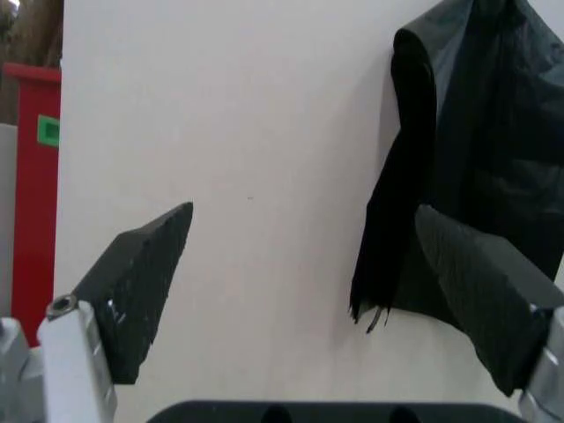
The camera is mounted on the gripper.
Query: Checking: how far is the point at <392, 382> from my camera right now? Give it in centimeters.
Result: 47.6 centimeters
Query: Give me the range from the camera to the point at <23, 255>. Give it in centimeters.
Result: 53.9 centimeters
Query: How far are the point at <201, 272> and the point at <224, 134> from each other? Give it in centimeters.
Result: 15.7 centimeters
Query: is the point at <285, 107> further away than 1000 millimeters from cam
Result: No
